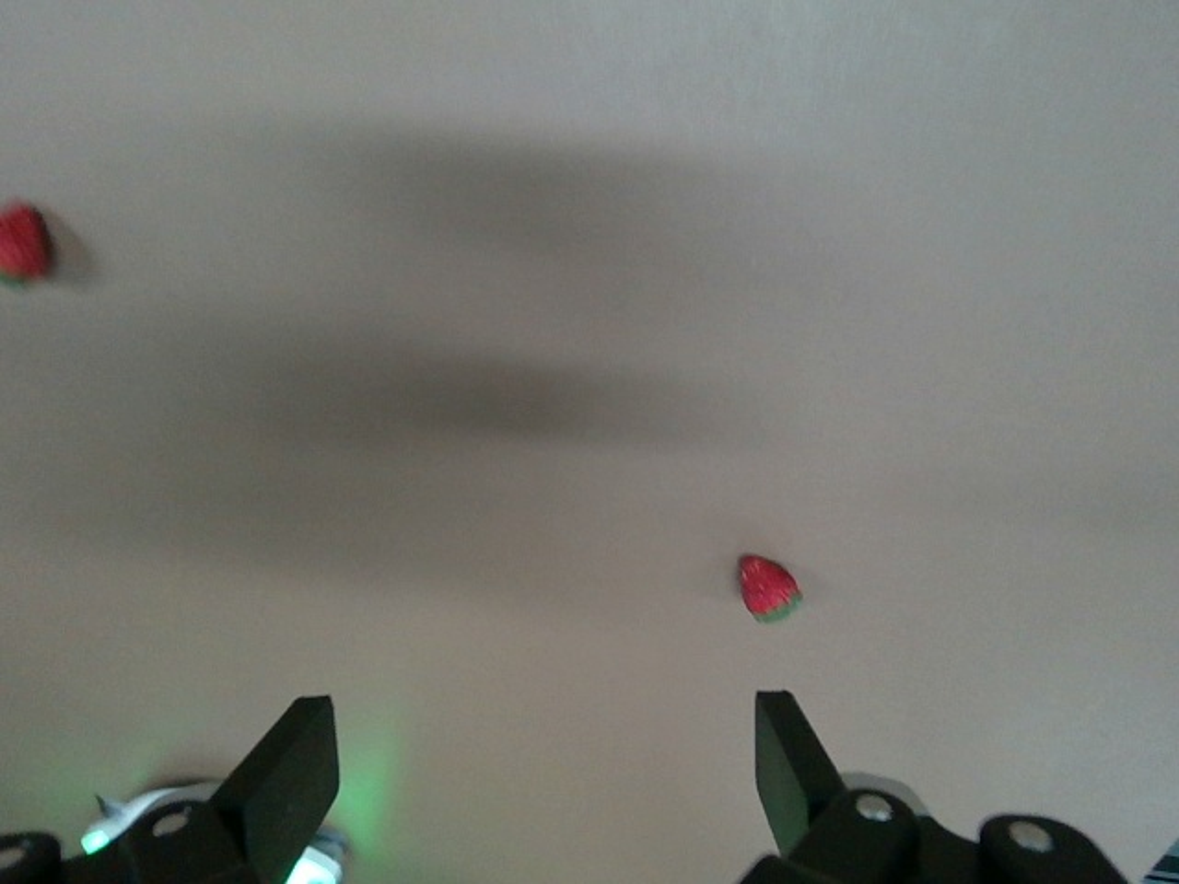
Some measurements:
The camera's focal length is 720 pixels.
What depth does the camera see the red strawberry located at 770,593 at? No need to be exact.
The red strawberry located at 770,593 sits about 39cm away.

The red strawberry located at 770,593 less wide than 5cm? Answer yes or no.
Yes.

